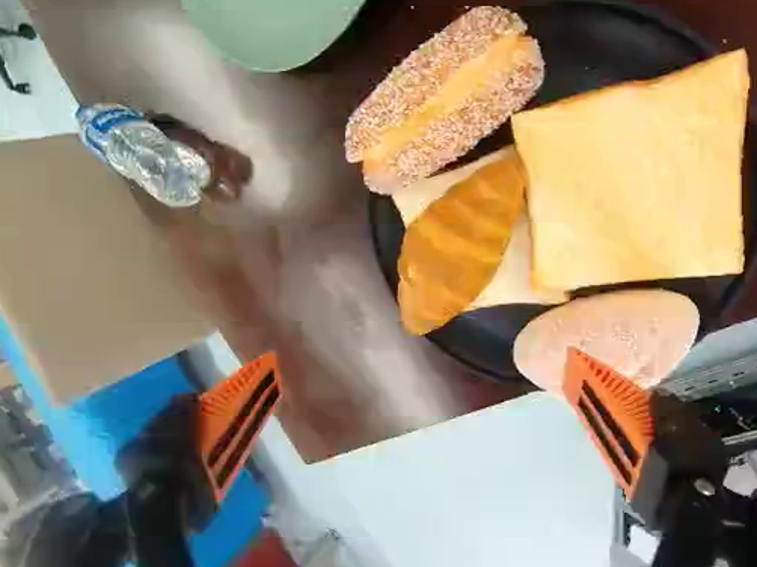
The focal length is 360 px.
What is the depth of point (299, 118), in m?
0.32
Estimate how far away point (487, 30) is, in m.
0.18
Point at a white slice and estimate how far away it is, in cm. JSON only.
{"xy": [511, 272], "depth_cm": 25.0}
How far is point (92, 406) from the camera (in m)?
1.47
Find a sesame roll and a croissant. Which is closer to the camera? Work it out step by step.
Sesame roll: at (444, 98), depth ≈ 19.7 cm
Croissant: at (459, 240), depth ≈ 22.0 cm
Depths: 19.7 < 22.0
Closer to the camera: sesame roll
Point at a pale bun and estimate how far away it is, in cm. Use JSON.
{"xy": [609, 332], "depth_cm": 19.7}
